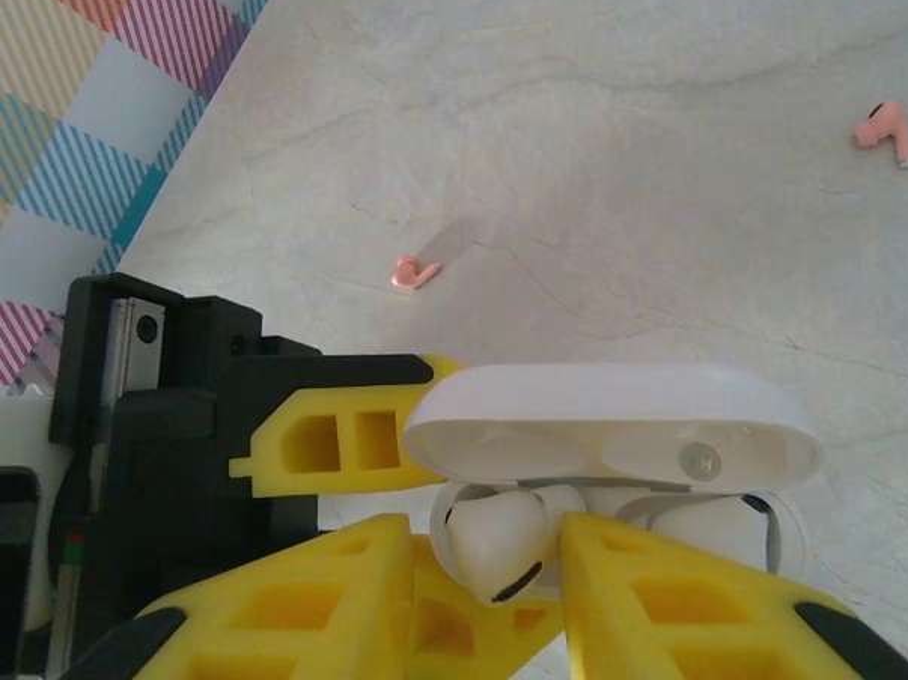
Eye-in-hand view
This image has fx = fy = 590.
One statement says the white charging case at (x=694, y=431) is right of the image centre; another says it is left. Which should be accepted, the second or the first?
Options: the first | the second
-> the first
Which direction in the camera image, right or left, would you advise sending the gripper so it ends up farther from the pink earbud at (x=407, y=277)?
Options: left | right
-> right
